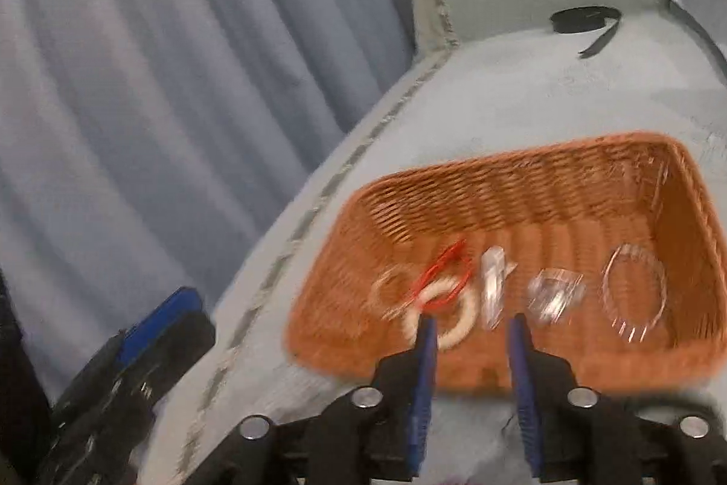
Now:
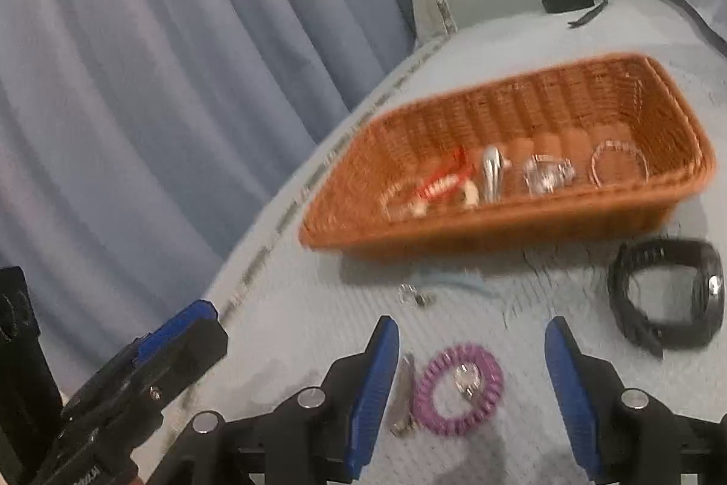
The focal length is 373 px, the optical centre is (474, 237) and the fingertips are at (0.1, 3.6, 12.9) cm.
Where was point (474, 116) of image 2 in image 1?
[474, 193]
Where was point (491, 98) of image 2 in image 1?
[494, 175]
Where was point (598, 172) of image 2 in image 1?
[611, 289]
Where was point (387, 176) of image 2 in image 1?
[378, 258]
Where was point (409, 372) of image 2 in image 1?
out of view
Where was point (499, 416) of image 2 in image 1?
out of view
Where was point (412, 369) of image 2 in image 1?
out of view
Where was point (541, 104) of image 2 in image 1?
[550, 187]
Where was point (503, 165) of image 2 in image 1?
[505, 272]
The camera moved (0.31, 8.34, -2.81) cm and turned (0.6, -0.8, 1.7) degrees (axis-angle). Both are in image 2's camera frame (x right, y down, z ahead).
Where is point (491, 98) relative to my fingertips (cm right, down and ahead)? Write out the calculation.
Match in image 1: (494, 175)
Lens distortion: too large to triangulate
Estimated depth ≈ 33.7 cm
Right of the camera ≈ 1.7 cm
Down from the camera ≈ -13.3 cm
Offset = (right, down, depth) - fingertips = (1.7, -13.3, 33.7) - (0.1, 3.6, 12.9) = (1.6, -16.9, 20.8) cm
Is that point where the fingertips would close? no
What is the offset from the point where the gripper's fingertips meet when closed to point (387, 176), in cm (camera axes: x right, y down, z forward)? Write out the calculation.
Match in image 1: (378, 258)
Lens distortion: small
Corrected for the turn = (378, 258) rotated by (-0.6, 0.8, -1.7) degrees = (384, 265)
Shift in y = 265 - 176 = 89 px
Pixels from centre = 265 - 237 = 28 px
Depth = (focal length · move down - pixels from centre · move ahead) / shift = (373 · 8.34 - 28 · (-2.81)) / 89 = (3110.82 - (-78.68)) / 89 = 3189.5 / 89 = 35.8 cm
Right of the camera ≈ -8.5 cm
Down from the camera ≈ -6.1 cm
Offset = (right, down, depth) - fingertips = (-8.5, -6.1, 35.8) - (0.1, 3.6, 12.9) = (-8.6, -9.7, 22.9) cm
Is that point where the fingertips would close? no
